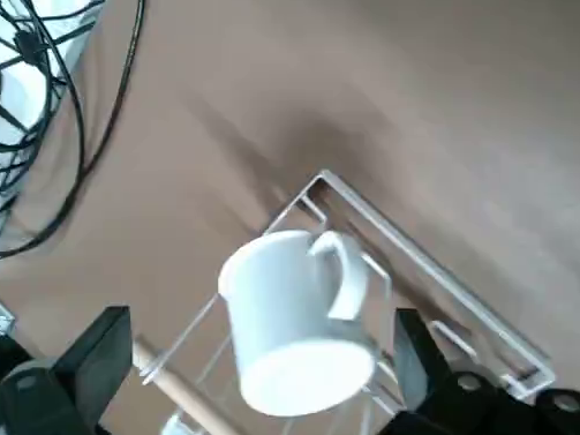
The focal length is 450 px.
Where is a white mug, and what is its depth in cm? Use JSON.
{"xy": [303, 349], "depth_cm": 19.0}
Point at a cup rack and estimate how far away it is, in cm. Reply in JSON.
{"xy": [213, 422], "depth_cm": 21.5}
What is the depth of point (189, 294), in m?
0.433
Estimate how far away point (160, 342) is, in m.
0.472
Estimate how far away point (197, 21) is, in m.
0.336
